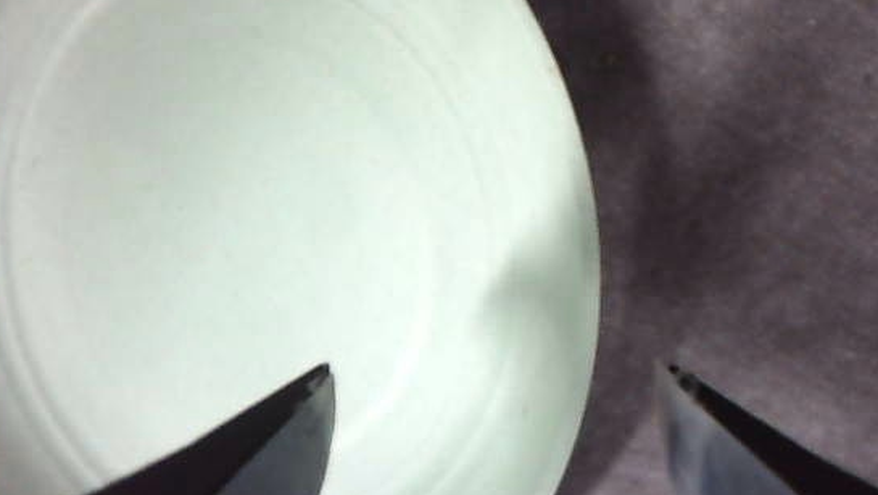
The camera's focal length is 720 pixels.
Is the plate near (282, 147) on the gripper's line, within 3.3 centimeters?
No.
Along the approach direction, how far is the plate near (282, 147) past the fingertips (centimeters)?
5 centimeters.
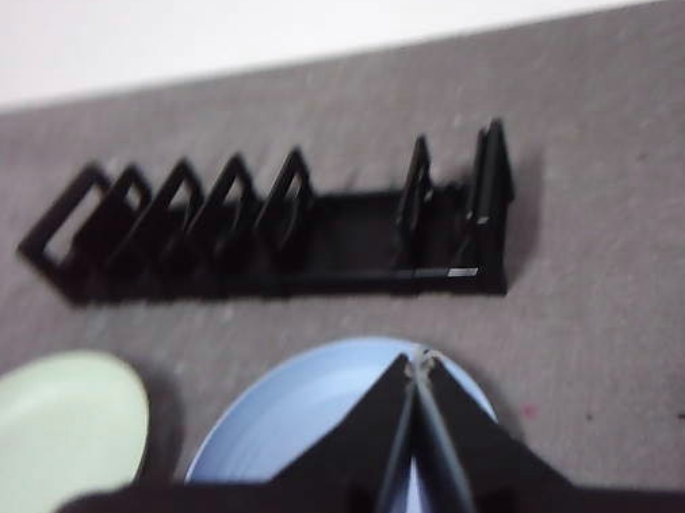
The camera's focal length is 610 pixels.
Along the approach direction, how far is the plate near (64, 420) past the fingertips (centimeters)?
27 centimeters.
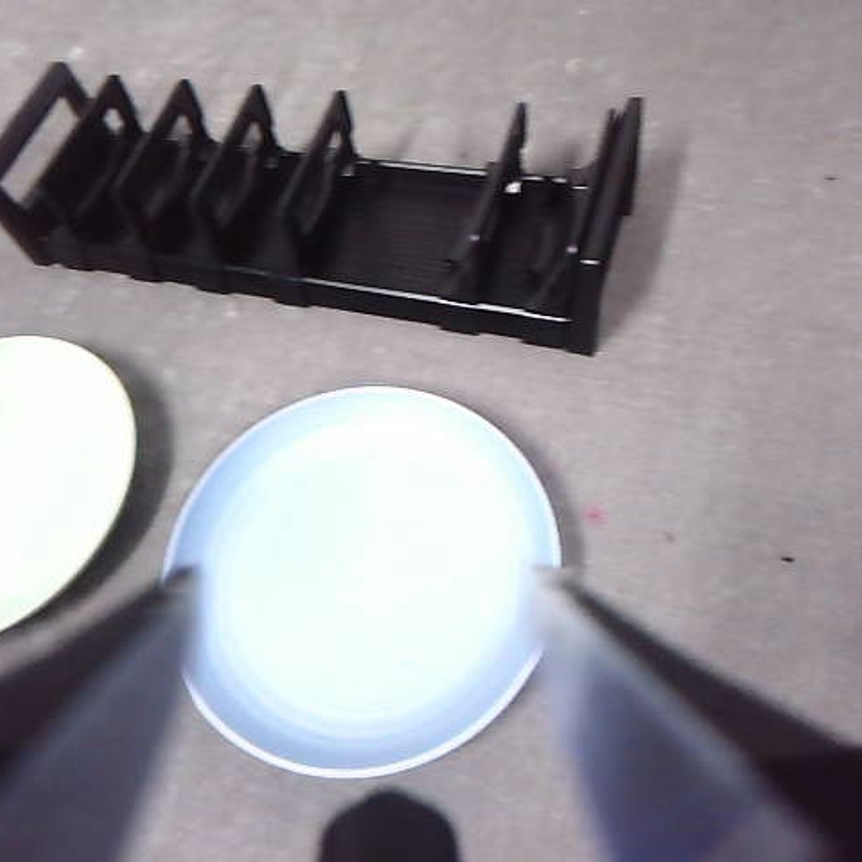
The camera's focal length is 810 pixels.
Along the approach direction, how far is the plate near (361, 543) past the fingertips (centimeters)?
26 centimeters.
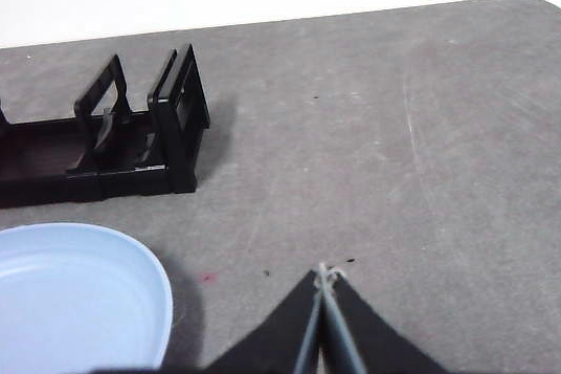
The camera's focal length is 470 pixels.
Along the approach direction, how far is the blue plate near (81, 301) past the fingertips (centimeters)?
12 centimeters.
